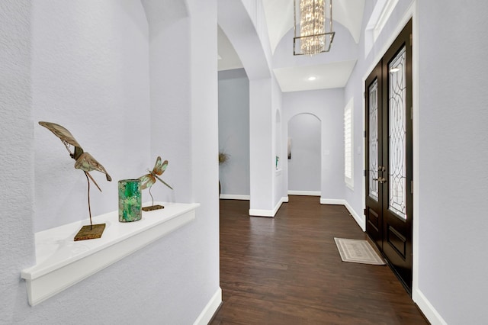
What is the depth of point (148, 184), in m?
1.276
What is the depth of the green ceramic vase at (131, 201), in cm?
105.4
